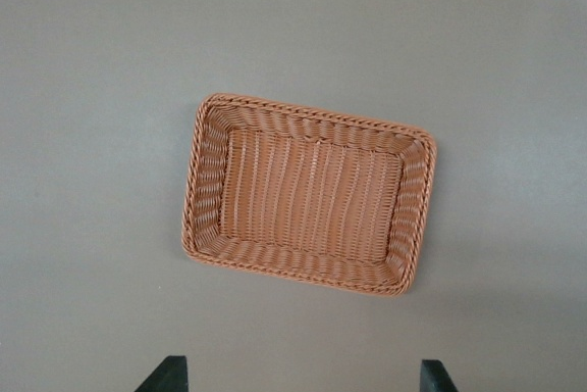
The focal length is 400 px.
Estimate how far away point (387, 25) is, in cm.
59.8
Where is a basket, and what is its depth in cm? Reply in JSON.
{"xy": [304, 194], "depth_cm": 62.4}
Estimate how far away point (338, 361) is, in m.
0.654
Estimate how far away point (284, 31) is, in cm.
60.3
